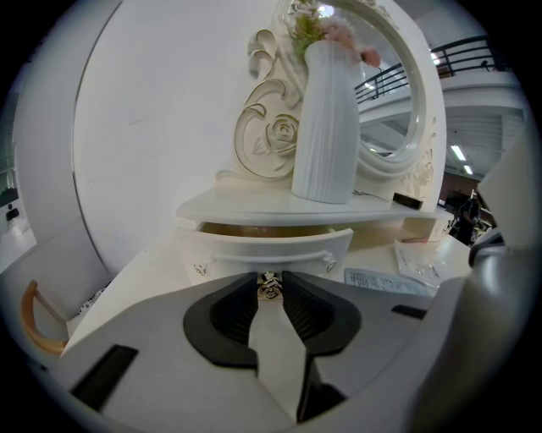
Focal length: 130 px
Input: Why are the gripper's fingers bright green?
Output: They aren't green; the gripper's fingers are black.
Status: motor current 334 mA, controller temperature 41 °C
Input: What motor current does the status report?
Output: 334 mA
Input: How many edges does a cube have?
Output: 12 edges
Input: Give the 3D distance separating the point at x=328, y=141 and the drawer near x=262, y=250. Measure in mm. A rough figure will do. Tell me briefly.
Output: The estimated distance from the drawer near x=262, y=250 to the point at x=328, y=141 is 139 millimeters.
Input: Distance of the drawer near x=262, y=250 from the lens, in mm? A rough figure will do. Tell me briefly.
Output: The range from the camera to the drawer near x=262, y=250 is 99 millimeters.
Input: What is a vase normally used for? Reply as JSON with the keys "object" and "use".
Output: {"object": "vase", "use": "holding flowers"}
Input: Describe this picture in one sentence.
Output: A gripper with black fingers reaches toward a slightly open drawer on a pale, ornate dressing table that has a mirror and a vase of flowers.
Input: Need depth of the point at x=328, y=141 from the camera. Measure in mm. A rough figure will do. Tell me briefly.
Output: The point at x=328, y=141 is at a depth of 130 millimeters.
